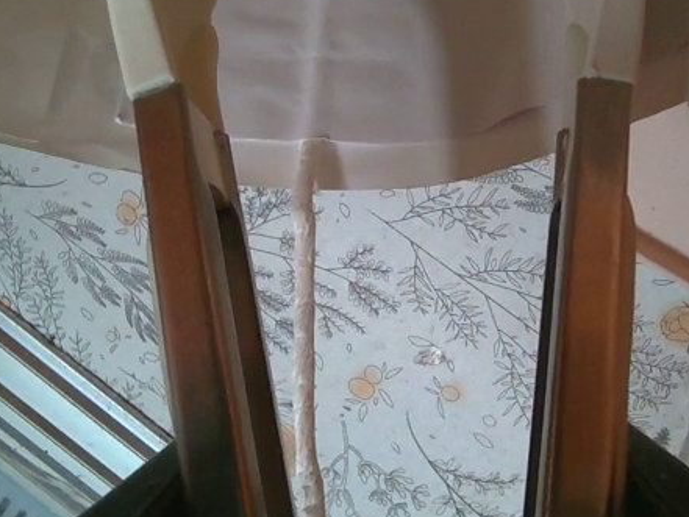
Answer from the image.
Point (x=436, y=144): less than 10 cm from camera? no
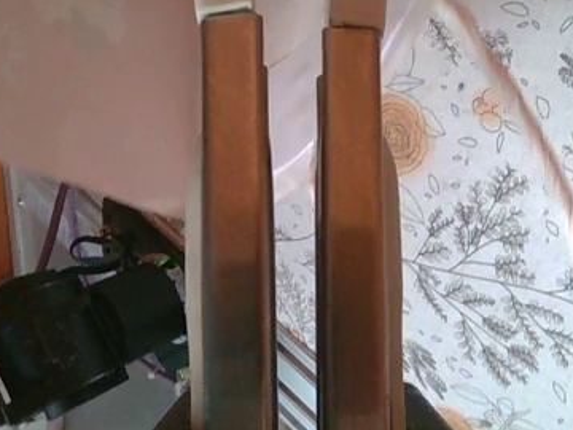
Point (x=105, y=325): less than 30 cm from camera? no
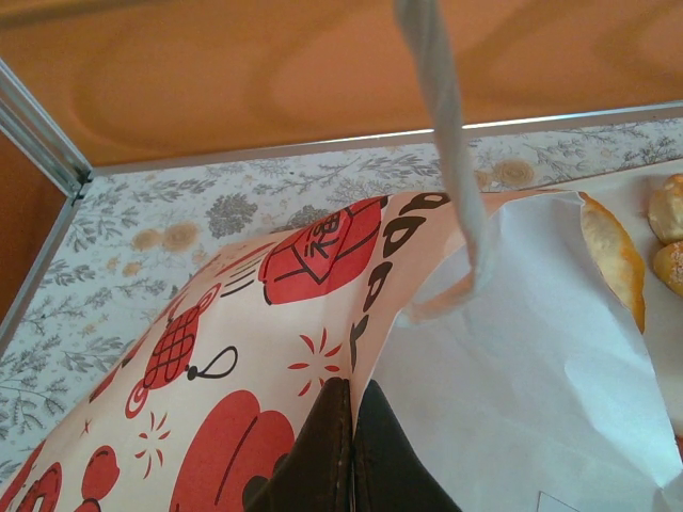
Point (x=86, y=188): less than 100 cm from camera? yes
